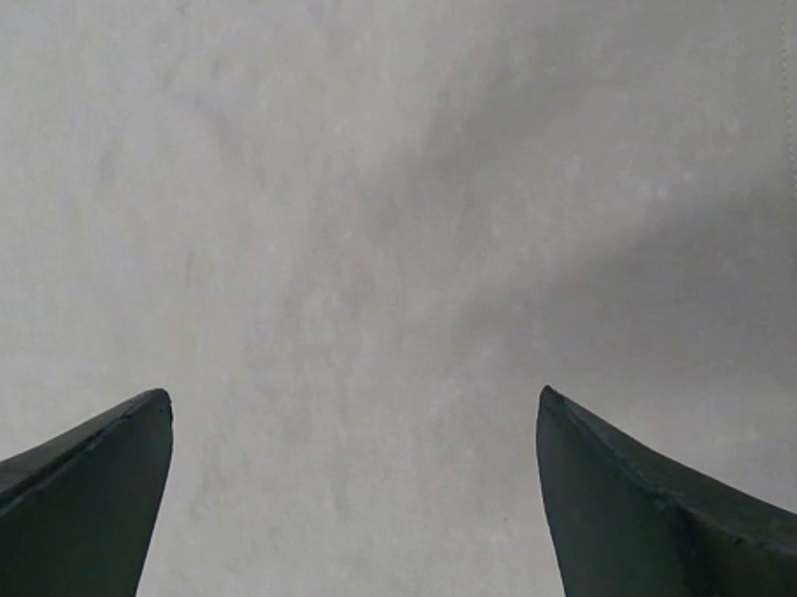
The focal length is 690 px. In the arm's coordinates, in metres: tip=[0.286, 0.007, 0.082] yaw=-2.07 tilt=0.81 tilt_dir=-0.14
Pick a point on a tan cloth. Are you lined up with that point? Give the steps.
Tan cloth: pixel (351, 177)
Going straight down, the gripper lands at: (443, 352)
Gap right in the picture ≈ -0.031 m
Gap up in the picture ≈ 0.056 m
Picture right, in the arm's axes = (cos(yaw), sin(yaw)) = (cos(-2.07), sin(-2.07)) = (-0.479, -0.878)
Picture up, in the arm's axes = (-sin(yaw), cos(yaw)) = (0.878, -0.479)
Move = gap right × picture right + gap up × picture up = -0.031 × (-0.479, -0.878) + 0.056 × (0.878, -0.479) = (0.064, 0.000) m
New position = tip + move = (0.286, 0.007) + (0.064, 0.000) = (0.350, 0.007) m
Length of the move = √(0.064² + 0.000²) = 0.064 m
Lined up (within 0.02 m)? 0.064 ≥ 0.02, so no
